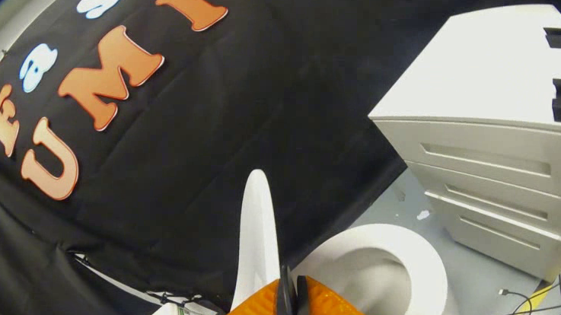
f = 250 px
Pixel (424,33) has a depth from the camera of 42 inches.
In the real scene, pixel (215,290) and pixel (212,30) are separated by 61 inches, point to point.
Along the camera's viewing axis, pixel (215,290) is 48 inches out.
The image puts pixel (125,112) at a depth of 32 inches.
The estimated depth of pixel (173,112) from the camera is 35 inches.
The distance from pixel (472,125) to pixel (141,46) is 44 inches.
